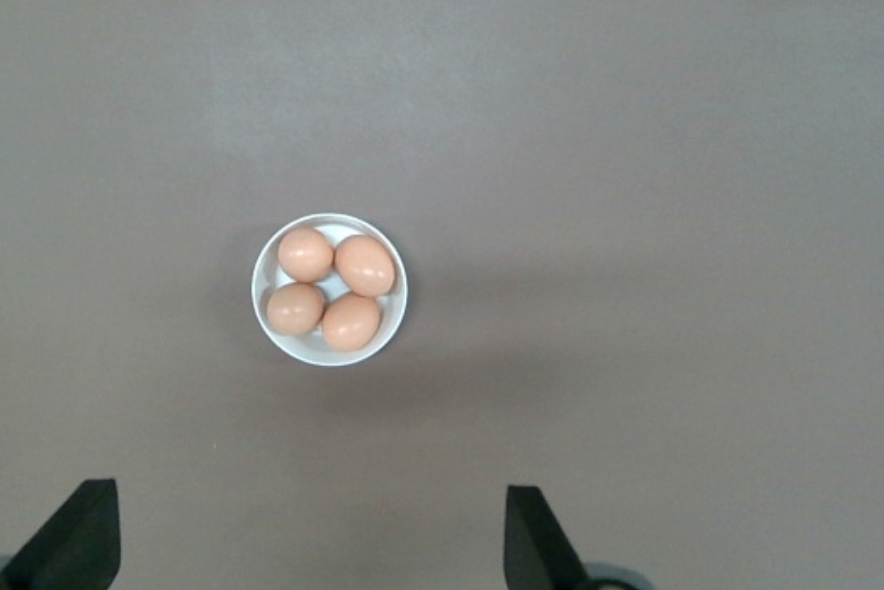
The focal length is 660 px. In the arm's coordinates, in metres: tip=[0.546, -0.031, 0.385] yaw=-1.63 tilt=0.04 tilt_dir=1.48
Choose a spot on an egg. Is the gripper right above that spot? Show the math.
Egg: pixel (362, 262)
Going straight down, the gripper lands at: (359, 284)
Gap right in the picture ≈ 0.003 m
Gap up in the picture ≈ 0.017 m
Picture right, in the arm's axes = (cos(yaw), sin(yaw)) = (cos(-1.63), sin(-1.63)) = (-0.059, -0.998)
Picture up, in the arm's axes = (-sin(yaw), cos(yaw)) = (0.998, -0.059)
Move = gap right × picture right + gap up × picture up = 0.003 × (-0.059, -0.998) + 0.017 × (0.998, -0.059) = (0.017, -0.004) m
Goal = tip + move = (0.546, -0.031) + (0.017, -0.004) = (0.563, -0.035) m
Length of the move = √(0.017² + (-0.004)²) = 0.017 m
Lined up (within 0.02 m)? 0.017 < 0.02, so yes
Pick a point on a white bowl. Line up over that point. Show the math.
White bowl: pixel (310, 349)
Going straight down, the gripper lands at: (359, 284)
Gap right in the picture ≈ -0.040 m
Gap up in the picture ≈ -0.052 m
Picture right, in the arm's axes = (cos(yaw), sin(yaw)) = (cos(-1.63), sin(-1.63)) = (-0.059, -0.998)
Picture up, in the arm's axes = (-sin(yaw), cos(yaw)) = (0.998, -0.059)
Move = gap right × picture right + gap up × picture up = -0.040 × (-0.059, -0.998) + (-0.052) × (0.998, -0.059) = (-0.050, 0.043) m
Goal = tip + move = (0.546, -0.031) + (-0.050, 0.043) = (0.496, 0.012) m
Length of the move = √((-0.050)² + 0.043²) = 0.066 m
Lined up before the move (within 0.02 m)? 0.066 ≥ 0.02, so no
